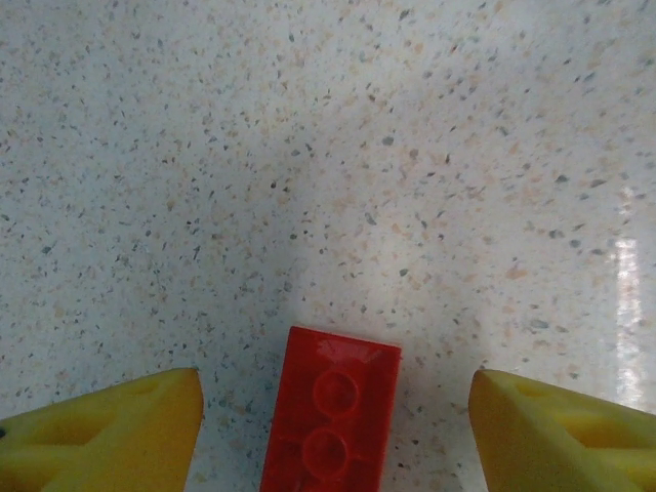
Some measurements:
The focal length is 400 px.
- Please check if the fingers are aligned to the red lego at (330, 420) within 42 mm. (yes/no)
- yes
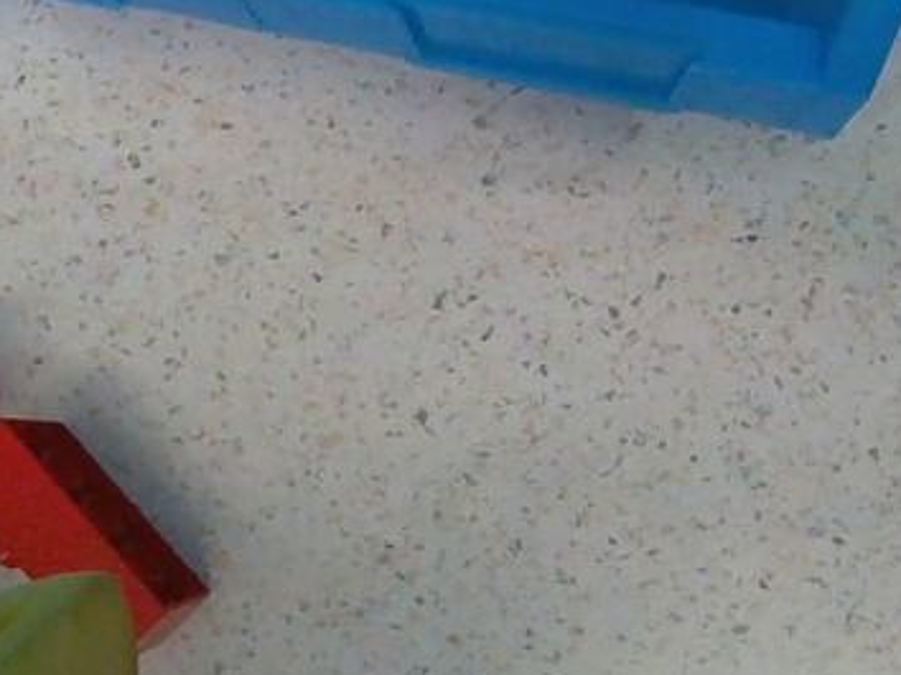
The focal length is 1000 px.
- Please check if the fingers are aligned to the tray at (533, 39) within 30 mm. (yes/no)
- yes
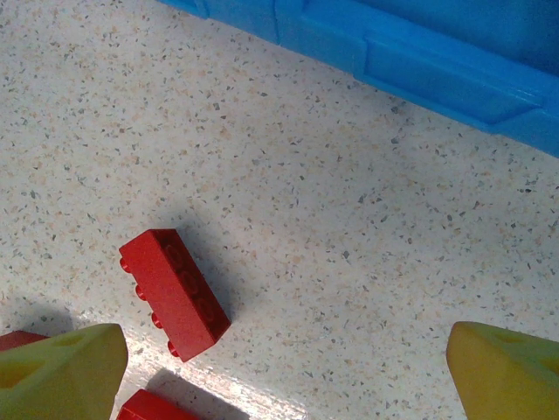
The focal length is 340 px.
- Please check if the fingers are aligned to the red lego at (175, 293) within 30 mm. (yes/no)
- no
